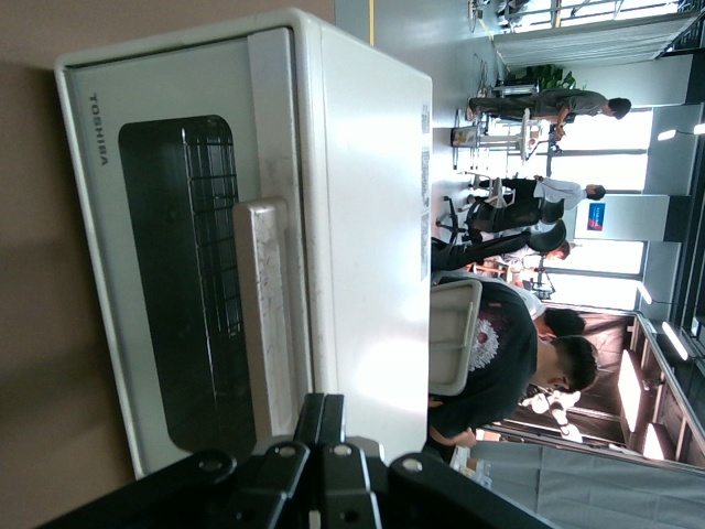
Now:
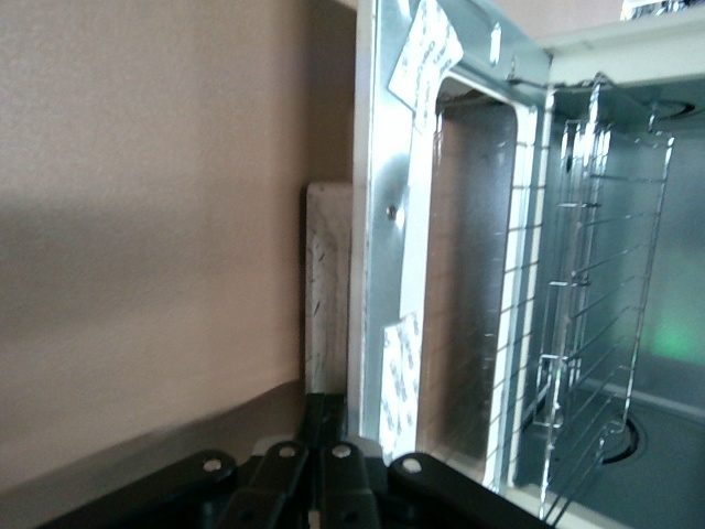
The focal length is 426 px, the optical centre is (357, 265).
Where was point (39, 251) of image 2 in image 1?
out of view
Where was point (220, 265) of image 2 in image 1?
out of view
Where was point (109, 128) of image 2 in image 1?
out of view
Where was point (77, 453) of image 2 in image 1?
out of view
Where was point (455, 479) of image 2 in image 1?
on the gripper
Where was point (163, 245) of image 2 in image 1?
out of view
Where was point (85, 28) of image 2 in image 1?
out of view
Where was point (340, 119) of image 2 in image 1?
out of view
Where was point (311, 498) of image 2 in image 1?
on the gripper
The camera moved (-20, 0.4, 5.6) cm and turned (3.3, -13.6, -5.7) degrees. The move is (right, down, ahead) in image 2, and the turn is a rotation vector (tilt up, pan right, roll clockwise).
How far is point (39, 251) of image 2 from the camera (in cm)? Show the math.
Same point in image 1: out of view, so can't triangulate
Depth: about 10.2 cm
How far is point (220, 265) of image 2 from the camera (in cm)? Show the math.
Same point in image 1: out of view, so can't triangulate
Depth: about 14.2 cm
